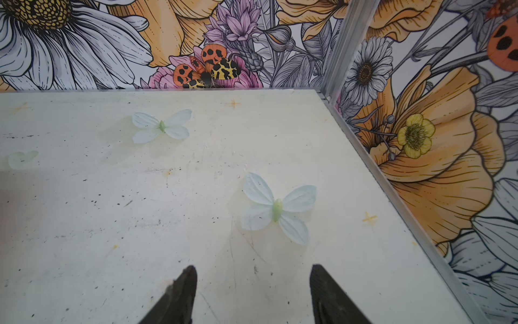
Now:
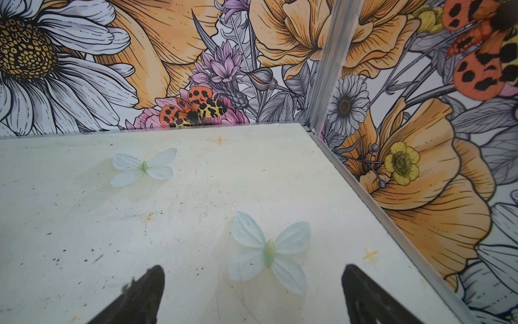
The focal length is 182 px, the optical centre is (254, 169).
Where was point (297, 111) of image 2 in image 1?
[313, 76]
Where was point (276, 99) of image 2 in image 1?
[293, 62]
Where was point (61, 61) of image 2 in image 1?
[76, 11]
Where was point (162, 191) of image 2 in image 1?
[179, 150]
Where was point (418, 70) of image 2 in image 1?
[451, 33]
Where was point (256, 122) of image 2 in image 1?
[270, 87]
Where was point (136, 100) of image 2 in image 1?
[150, 58]
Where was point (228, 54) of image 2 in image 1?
[245, 9]
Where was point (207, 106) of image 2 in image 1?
[221, 67]
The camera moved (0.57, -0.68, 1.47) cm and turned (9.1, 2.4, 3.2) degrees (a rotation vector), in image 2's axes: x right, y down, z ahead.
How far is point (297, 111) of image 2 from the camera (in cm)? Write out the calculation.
Same point in image 1: (313, 76)
Lens distortion: small
Corrected for the turn = (313, 76) rotated by (-9.1, -2.4, -3.2) degrees = (297, 108)
Disparity in y = 108 - 111 = -3 px, too small to triangulate
Depth by eye ~ 48.4 cm
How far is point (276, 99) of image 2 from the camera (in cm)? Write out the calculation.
Same point in image 1: (293, 62)
Lens distortion: small, but non-square pixels can throw off triangulation
Depth by eye ~ 45.1 cm
